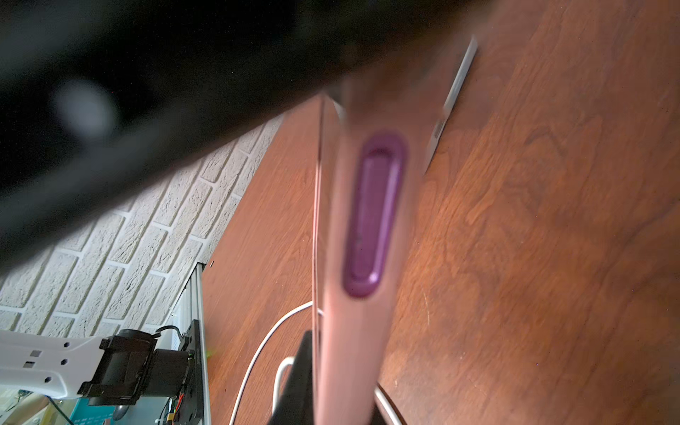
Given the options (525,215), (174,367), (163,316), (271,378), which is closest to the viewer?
(525,215)

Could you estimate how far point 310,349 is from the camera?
0.079 meters

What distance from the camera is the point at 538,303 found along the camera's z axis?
0.130m

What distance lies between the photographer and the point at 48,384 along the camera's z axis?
0.294 metres

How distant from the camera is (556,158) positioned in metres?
0.150

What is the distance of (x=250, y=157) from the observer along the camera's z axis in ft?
2.220

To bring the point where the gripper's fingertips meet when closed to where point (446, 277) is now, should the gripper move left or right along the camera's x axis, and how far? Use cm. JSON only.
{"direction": "right", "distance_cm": 8.5}

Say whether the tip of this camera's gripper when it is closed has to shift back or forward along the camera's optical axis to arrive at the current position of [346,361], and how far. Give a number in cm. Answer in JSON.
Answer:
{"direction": "back", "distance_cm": 4.6}

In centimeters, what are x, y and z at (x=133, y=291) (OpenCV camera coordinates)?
(-51.1, 20.4, 62.7)

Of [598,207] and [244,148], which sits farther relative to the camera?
[244,148]

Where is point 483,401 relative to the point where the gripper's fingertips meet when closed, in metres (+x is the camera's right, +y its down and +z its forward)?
(0.085, 0.049, 0.036)

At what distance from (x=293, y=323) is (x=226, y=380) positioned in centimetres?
15.7

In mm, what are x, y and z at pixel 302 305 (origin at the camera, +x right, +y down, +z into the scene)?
(-29, 104, 276)

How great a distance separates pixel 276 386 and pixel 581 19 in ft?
1.301

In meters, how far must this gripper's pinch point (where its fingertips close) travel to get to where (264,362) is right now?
0.241

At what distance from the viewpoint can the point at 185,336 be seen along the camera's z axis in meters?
0.474

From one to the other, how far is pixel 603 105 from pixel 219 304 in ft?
1.790

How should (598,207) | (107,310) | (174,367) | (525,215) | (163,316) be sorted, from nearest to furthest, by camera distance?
1. (598,207)
2. (525,215)
3. (174,367)
4. (107,310)
5. (163,316)

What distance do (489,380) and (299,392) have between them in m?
0.128

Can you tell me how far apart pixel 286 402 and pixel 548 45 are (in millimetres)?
272

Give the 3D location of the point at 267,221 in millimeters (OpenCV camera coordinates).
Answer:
(-115, 22, 449)

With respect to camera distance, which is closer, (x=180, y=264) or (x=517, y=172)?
(x=517, y=172)

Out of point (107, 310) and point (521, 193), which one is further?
point (107, 310)

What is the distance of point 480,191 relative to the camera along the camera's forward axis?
0.177 m

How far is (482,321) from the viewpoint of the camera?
14.6 centimetres

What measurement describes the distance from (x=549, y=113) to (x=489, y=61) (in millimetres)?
83

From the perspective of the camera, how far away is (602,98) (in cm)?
14.5
